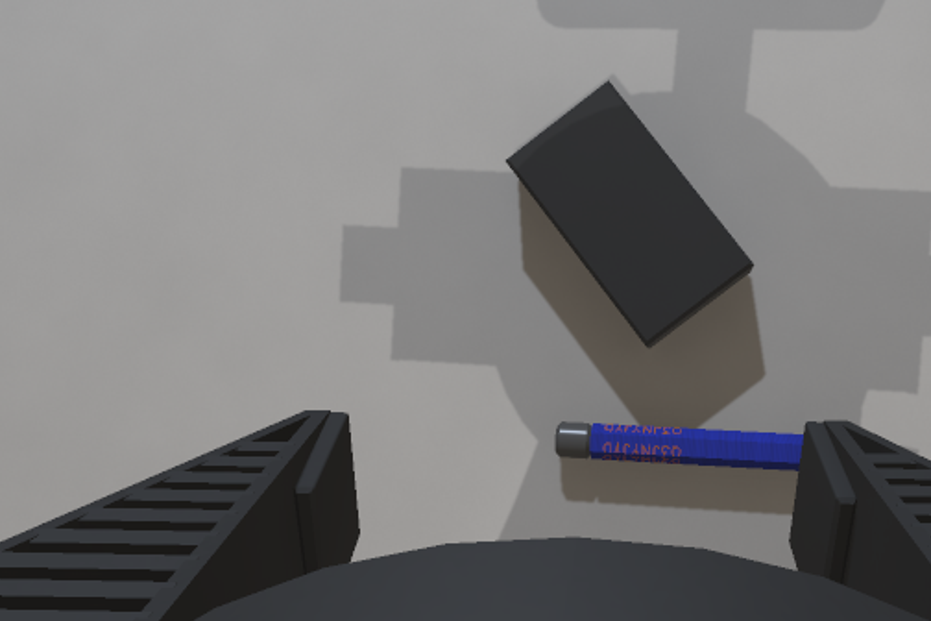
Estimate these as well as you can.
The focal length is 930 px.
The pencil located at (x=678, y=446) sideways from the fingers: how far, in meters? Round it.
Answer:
right: 0.02 meters
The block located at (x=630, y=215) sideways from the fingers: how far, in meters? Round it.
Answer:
right: 0.01 meters
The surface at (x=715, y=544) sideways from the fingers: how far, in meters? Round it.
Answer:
right: 0.03 meters
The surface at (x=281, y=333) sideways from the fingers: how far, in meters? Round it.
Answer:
left: 0.08 meters
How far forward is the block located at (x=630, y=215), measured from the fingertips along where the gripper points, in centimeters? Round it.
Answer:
11 centimeters
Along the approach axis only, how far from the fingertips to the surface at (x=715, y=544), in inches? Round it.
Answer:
3 inches
